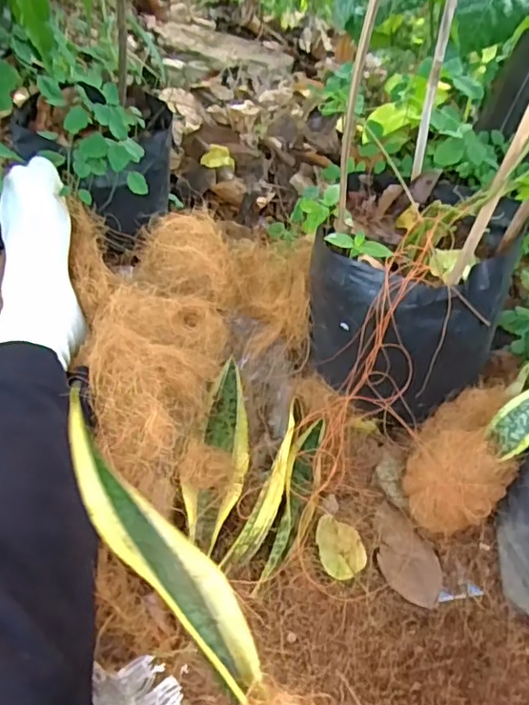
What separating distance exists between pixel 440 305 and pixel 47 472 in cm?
39.8

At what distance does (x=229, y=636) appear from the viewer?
37.1 cm

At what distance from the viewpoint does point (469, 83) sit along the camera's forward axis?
2.247 feet

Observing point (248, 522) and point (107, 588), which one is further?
point (248, 522)

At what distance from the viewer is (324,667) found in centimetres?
52.3

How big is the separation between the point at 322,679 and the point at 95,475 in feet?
0.950

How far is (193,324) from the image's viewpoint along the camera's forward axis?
658 mm

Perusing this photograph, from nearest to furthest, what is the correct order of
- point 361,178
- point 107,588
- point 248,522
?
point 107,588 → point 248,522 → point 361,178

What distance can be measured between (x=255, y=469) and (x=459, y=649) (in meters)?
0.260

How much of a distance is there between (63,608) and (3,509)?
9.8 centimetres

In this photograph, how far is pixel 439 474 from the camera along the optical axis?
1.913 feet

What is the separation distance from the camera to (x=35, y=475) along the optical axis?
519 millimetres

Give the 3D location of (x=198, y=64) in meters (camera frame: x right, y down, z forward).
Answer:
(-0.129, -0.563, 1.129)

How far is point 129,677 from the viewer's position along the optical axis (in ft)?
1.566

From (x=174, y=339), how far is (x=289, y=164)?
452 mm

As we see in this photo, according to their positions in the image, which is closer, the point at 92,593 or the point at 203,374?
the point at 92,593

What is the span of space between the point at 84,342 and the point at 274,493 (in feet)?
0.902

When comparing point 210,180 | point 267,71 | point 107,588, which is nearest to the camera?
point 107,588

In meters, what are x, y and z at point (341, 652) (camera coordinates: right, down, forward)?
(0.072, 0.278, 0.534)

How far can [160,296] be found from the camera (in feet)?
2.171

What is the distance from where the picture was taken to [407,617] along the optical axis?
0.566 metres

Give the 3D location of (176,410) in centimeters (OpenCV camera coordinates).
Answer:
(-9.3, 6.1, 61.2)
